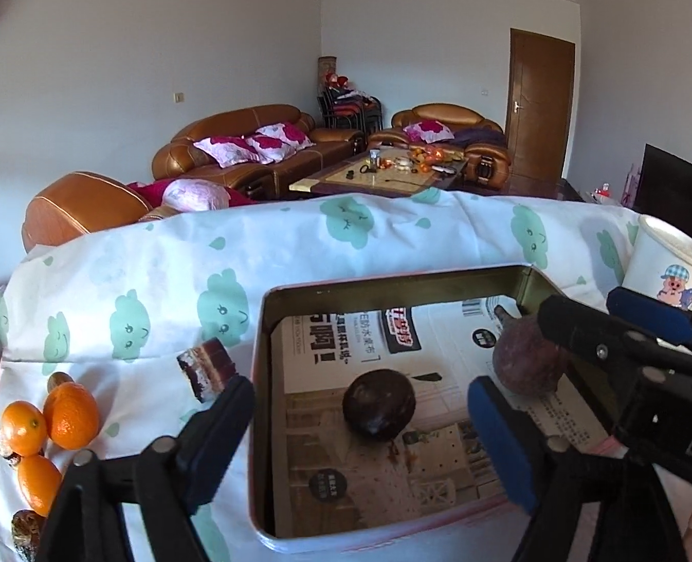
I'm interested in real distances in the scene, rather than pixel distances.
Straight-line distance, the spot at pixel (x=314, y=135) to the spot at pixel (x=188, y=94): 1.5 metres.
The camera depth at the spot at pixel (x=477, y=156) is 2.8 metres.
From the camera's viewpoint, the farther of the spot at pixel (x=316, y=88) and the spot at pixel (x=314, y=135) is the spot at pixel (x=316, y=88).
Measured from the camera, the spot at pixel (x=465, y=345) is 0.2 metres away.
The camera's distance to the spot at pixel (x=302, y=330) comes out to 0.2 metres.
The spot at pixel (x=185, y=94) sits 2.1 metres from the camera.
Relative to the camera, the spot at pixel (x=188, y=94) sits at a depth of 2.2 metres.
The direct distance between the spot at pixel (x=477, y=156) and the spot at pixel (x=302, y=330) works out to 3.2 metres.
